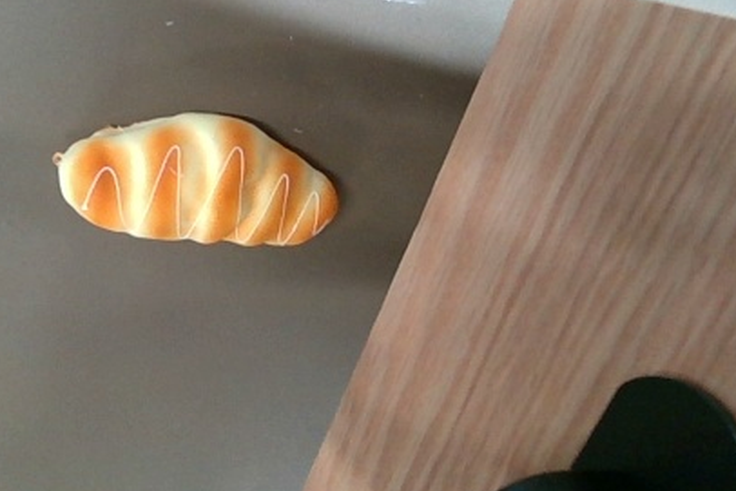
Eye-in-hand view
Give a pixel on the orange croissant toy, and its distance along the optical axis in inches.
column 198, row 182, 12.5in
